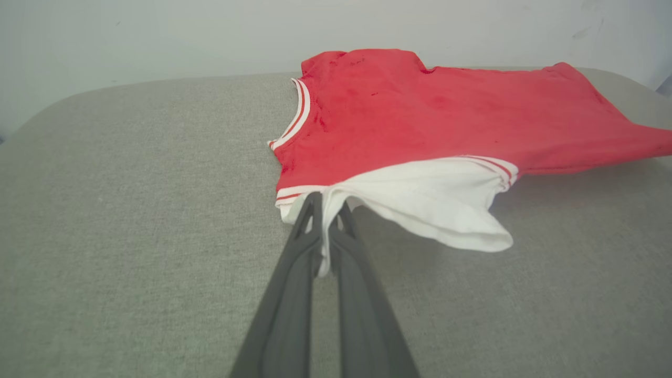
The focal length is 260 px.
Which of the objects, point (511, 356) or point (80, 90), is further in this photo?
point (80, 90)

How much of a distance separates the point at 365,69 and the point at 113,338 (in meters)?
0.355

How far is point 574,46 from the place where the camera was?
645mm

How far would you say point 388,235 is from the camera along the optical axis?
0.206m

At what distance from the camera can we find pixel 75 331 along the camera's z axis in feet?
0.504

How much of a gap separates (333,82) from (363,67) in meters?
0.045

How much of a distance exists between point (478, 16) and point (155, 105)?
0.656 metres

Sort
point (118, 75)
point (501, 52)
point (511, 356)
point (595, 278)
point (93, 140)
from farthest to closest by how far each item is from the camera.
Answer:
1. point (501, 52)
2. point (118, 75)
3. point (93, 140)
4. point (595, 278)
5. point (511, 356)

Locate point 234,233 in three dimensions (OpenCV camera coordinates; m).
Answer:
(-0.080, 0.042, 0.200)

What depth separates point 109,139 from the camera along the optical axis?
0.914 ft

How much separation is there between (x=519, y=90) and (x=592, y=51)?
23.01 inches

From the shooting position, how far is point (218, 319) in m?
0.163

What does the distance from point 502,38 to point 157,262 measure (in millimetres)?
788

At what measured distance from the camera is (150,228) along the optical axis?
0.659 ft

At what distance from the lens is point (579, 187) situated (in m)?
0.248

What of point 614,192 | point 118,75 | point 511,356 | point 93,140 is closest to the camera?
point 511,356

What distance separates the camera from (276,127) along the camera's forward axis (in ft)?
0.963

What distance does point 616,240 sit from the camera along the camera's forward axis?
0.705ft

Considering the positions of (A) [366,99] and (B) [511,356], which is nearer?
(B) [511,356]

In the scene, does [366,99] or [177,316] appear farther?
[366,99]

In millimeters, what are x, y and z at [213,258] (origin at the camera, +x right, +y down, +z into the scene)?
(-91, 58, 187)

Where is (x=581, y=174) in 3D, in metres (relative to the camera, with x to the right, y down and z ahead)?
(0.256, -0.006, 0.259)

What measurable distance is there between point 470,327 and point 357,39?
22.06 inches
